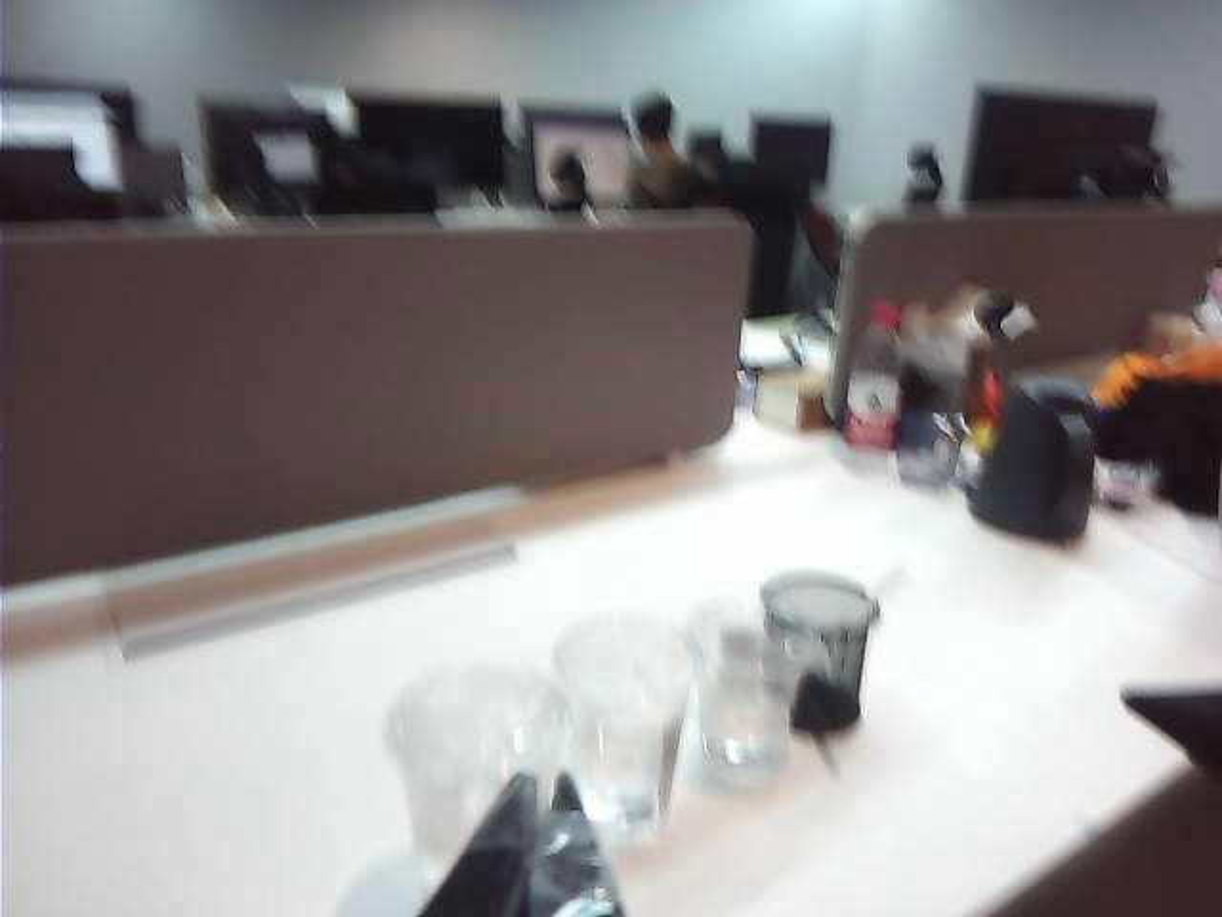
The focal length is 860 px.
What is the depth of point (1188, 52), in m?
3.908
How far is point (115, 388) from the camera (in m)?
0.777
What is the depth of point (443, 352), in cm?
93.9
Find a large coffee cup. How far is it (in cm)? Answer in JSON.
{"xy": [470, 755], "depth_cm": 41.8}
